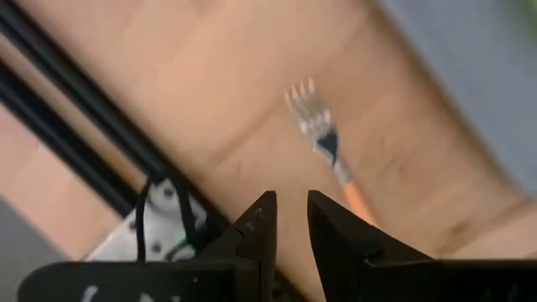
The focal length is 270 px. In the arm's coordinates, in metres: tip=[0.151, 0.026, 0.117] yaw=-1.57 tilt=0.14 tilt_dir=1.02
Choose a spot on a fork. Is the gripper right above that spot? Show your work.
Fork: at (323, 135)
Where the gripper would land: (301, 132)
Error right in the image: about 0.019 m
Error up in the image: about -0.002 m
Image right, in the arm's axes = (cos(yaw), sin(yaw)) = (cos(-1.57), sin(-1.57)) = (0.001, -1.000)
Image up, in the arm's axes = (-sin(yaw), cos(yaw)) = (1.000, 0.001)
Move = error right * image right + error up * image up = 0.019 * (0.001, -1.000) + (-0.002) * (1.000, 0.001) = (-0.002, -0.019) m
New position = tip + move = (0.151, 0.026) + (-0.002, -0.019) = (0.149, 0.007) m
Length of the move = sqrt((-0.002)^2 + (-0.019)^2) = 0.019 m
Lined up (within 0.02 m)? 0.019 < 0.02, so yes
